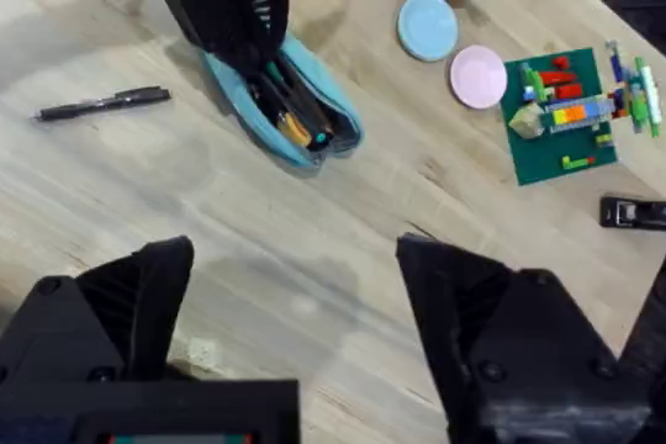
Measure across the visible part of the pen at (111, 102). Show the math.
Physical size ≈ 13.3 cm
Edge pixels: (36, 117), (168, 91)
Apparent size = √((168 − 36)² + (117 − 91)²) = 135 px
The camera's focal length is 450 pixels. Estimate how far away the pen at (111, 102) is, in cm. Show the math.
Depth = focal length × physical size ÷ apparent size = 450 × 13.3 ÷ 135 = 44.3 cm
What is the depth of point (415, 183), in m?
0.552
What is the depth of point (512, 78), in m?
0.585
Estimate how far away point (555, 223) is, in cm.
59.5
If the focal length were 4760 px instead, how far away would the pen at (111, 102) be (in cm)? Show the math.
Depth = focal length × physical size ÷ apparent size = 4760 × 13.3 ÷ 135 = 468.9 cm
